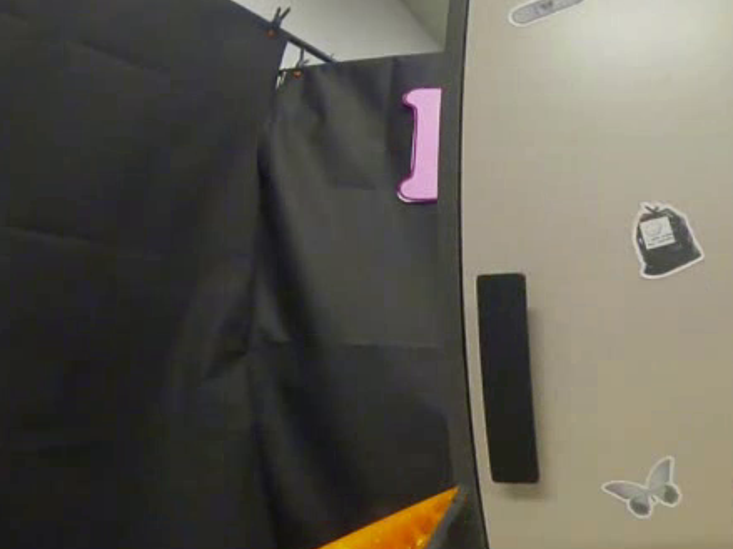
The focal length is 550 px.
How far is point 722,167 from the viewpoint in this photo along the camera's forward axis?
0.829 feet

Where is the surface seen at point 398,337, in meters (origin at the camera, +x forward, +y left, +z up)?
(1.093, -0.060, -0.143)

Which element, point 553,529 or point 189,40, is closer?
point 553,529

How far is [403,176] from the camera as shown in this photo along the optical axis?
45.89 inches

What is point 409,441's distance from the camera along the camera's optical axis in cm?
104.3

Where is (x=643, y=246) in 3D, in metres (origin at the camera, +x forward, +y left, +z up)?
(0.273, -0.152, 0.018)

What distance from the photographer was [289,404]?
3.752 ft

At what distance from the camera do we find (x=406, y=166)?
1.17m

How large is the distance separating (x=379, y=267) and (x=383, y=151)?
29.3 centimetres

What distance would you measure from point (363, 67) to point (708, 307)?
114.7 cm

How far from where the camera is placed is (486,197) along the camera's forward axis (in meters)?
0.32

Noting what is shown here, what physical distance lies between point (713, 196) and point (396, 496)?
3.198 ft

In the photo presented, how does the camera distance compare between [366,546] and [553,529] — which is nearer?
[366,546]

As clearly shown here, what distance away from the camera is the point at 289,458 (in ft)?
3.66

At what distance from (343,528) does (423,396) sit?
0.39 meters

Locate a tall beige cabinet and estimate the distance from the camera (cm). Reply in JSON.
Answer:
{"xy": [723, 307], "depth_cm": 24.9}

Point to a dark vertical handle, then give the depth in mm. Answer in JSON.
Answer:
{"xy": [506, 377], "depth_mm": 298}

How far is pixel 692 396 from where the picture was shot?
0.26 m

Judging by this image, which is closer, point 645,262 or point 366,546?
point 366,546
